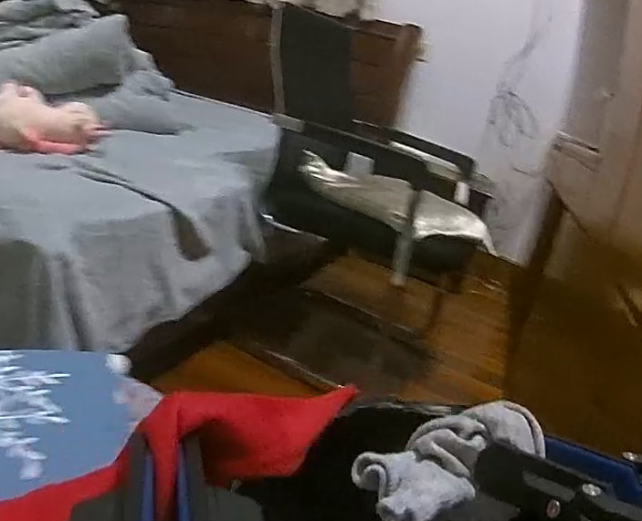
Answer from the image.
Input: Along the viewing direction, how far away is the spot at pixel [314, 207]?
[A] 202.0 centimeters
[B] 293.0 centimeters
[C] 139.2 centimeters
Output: C
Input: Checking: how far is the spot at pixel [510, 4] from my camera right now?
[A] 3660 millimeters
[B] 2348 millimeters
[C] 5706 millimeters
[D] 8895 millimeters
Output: B
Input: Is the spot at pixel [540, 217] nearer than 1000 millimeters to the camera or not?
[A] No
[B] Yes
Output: A
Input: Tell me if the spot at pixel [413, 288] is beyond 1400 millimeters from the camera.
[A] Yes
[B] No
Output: A
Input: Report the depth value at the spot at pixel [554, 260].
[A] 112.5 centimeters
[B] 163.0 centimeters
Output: B
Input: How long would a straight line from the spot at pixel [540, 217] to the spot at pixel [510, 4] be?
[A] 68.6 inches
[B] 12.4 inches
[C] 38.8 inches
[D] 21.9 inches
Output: C
